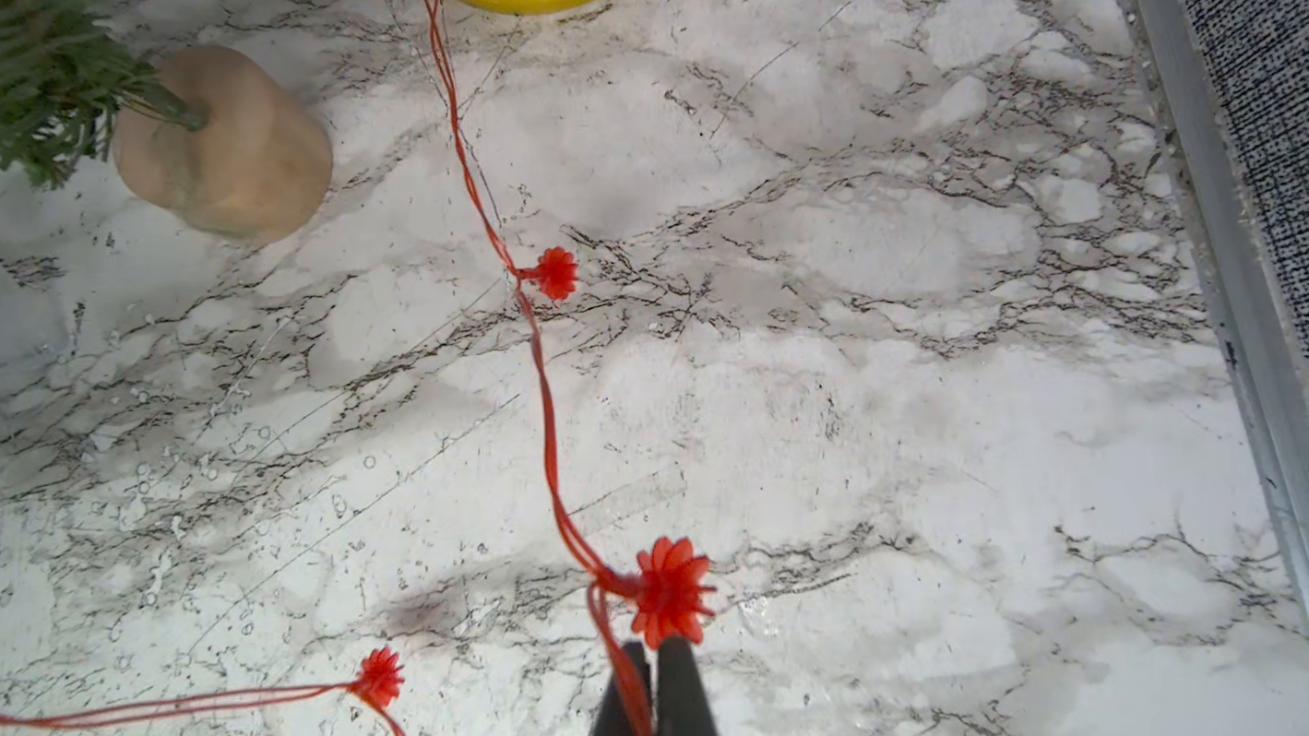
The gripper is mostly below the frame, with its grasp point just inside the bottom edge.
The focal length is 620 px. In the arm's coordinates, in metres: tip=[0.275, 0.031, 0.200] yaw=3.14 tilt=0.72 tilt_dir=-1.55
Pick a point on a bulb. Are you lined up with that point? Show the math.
Bulb: at (673, 587)
Where the gripper would land if lowered vertically: (665, 564)
Error right in the picture ≈ 0.003 m
Error up in the picture ≈ 0.014 m (measured parallel to the ground, though from here the point appears below the landing spot)
Picture right, in the arm's axes = (cos(yaw), sin(yaw)) = (cos(3.14), sin(3.14)) = (-1.000, 0.002)
Picture up, in the arm's axes = (-sin(yaw), cos(yaw)) = (-0.002, -1.000)
Move = error right × picture right + error up × picture up = 0.003 × (-1.000, 0.002) + 0.014 × (-0.002, -1.000) = (-0.003, -0.014) m
Target = tip + move = (0.275, 0.031) + (-0.003, -0.014) = (0.272, 0.017) m
Length of the move = √((-0.003)² + (-0.014)²) = 0.014 m
Lined up (within 0.02 m)? 0.014 < 0.02, so yes
